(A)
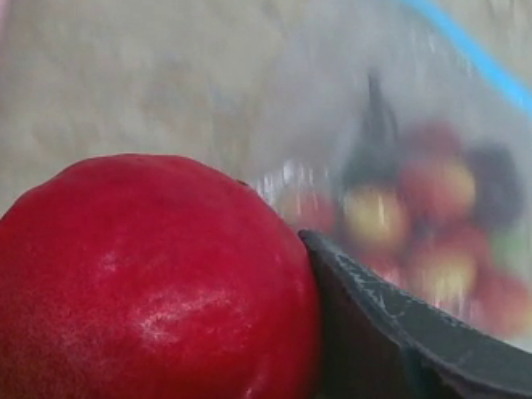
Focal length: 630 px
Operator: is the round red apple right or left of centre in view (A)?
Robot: left
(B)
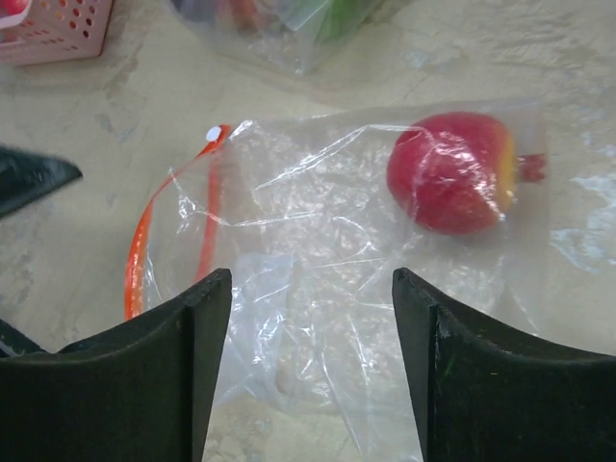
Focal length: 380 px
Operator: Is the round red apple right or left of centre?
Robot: right
